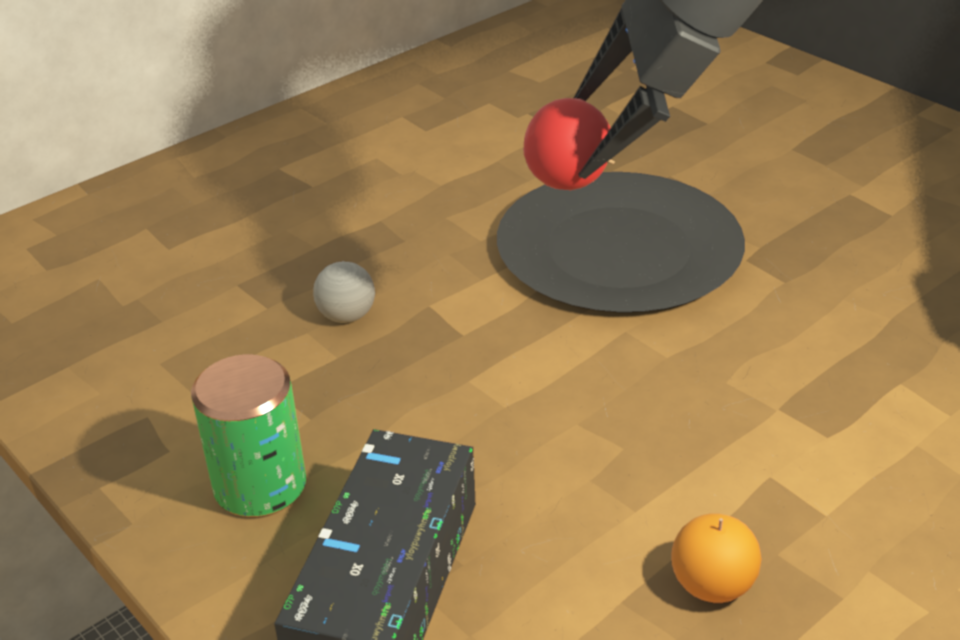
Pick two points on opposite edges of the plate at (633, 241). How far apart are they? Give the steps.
Physical span ≈ 24.3 cm
Endpoints: (497, 241), (744, 241)
Span in pixels = 744 − 497 = 247 px
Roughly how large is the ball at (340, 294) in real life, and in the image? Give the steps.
Physical span ≈ 5.6 cm
Endpoints: (322, 313), (365, 270)
Span in pixels = √((365 − 322)² + (313 − 270)²) = 61 px
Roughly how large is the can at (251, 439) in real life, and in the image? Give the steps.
Physical span ≈ 12.6 cm
Endpoints: (233, 356), (269, 514)
Span in pixels = √((269 − 233)² + (514 − 356)²) = 162 px
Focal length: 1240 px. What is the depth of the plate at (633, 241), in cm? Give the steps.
Distance from the camera = focal length × physical span ÷ span in pixels = 1240 × 24.3 ÷ 247 = 122.0 cm
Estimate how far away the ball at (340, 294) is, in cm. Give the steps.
Distance from the camera = focal length × physical span ÷ span in pixels = 1240 × 5.6 ÷ 61 = 113.8 cm
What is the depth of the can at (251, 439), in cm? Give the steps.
Distance from the camera = focal length × physical span ÷ span in pixels = 1240 × 12.6 ÷ 162 = 96.4 cm
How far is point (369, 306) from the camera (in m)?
1.14
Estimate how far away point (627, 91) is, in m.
1.50
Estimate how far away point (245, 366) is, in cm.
93.9
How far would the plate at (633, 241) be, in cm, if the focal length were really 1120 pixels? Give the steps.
Distance from the camera = focal length × physical span ÷ span in pixels = 1120 × 24.3 ÷ 247 = 110.2 cm
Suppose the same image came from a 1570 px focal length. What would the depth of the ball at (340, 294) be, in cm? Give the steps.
Distance from the camera = focal length × physical span ÷ span in pixels = 1570 × 5.6 ÷ 61 = 144.1 cm
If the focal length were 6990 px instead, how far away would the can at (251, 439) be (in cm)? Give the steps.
Distance from the camera = focal length × physical span ÷ span in pixels = 6990 × 12.6 ÷ 162 = 543.7 cm
